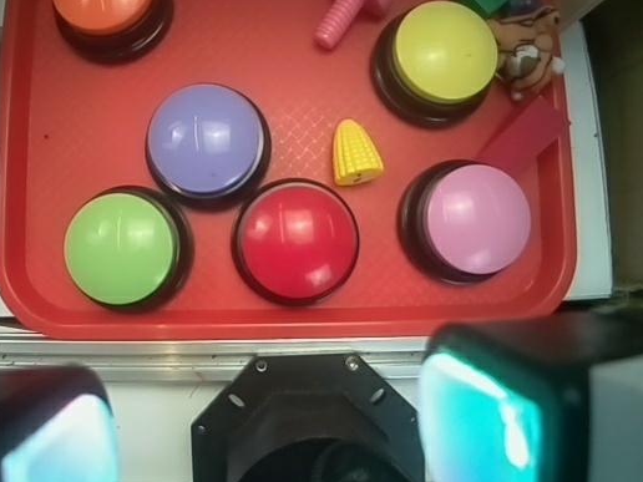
the red tray at x=211, y=292 camera depth - 28 centimeters
pixel of the corn - x=357, y=153
3D dist the blue button at x=206, y=141 to the spot at pixel x=272, y=359 - 15 centimeters
